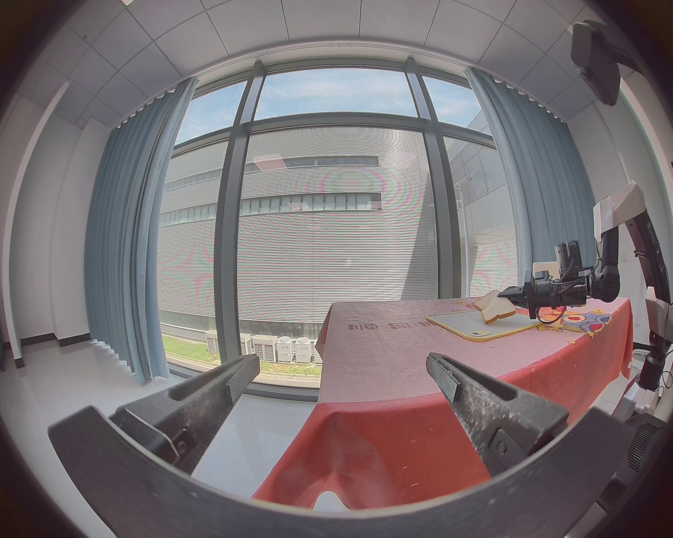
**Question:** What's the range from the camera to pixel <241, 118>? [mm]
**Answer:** Approx. 1015 mm.

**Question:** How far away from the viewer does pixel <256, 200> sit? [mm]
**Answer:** Approx. 1168 mm.

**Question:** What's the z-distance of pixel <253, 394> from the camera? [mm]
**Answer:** Approx. 1066 mm.

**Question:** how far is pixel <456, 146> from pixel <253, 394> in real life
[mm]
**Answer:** Approx. 2401 mm.

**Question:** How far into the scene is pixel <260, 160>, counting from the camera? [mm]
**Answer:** Approx. 1164 mm.

